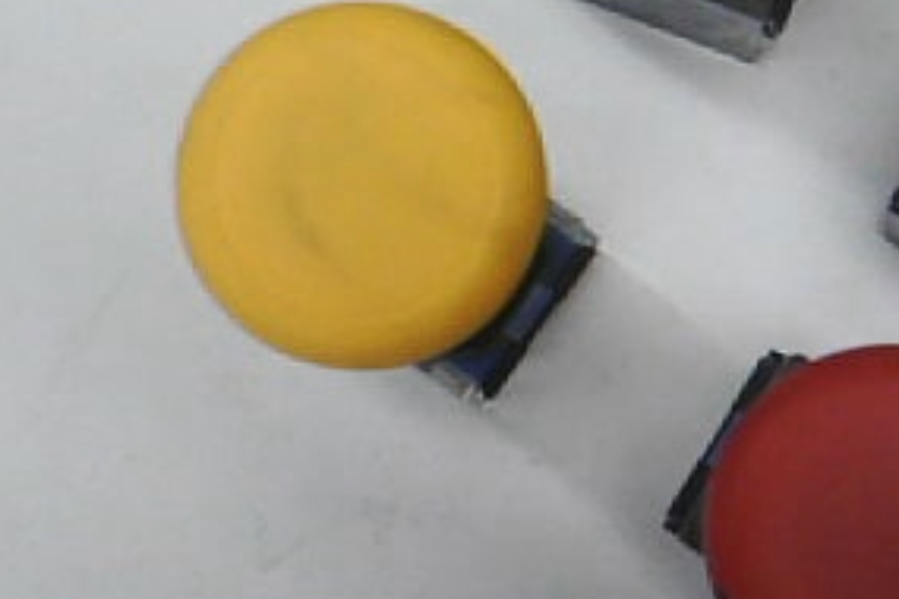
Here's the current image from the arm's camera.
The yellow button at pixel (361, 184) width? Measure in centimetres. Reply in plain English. roughly 3.8 cm
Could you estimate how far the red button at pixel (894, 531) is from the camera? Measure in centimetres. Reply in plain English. I'd estimate 15.4 cm.
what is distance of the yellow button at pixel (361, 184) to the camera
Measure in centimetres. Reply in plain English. It's 15.7 cm away.
